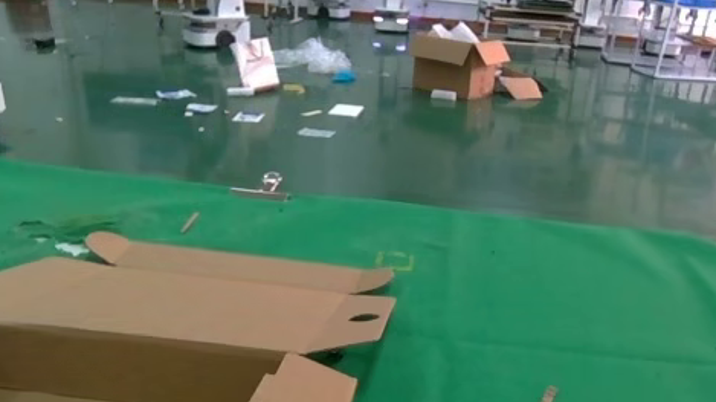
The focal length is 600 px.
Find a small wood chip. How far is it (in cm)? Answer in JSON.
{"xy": [551, 390], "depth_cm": 46.7}
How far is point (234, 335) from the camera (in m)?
0.418
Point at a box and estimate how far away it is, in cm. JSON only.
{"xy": [460, 68], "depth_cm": 416.3}
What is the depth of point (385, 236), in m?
0.684
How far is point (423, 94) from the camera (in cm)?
433.5
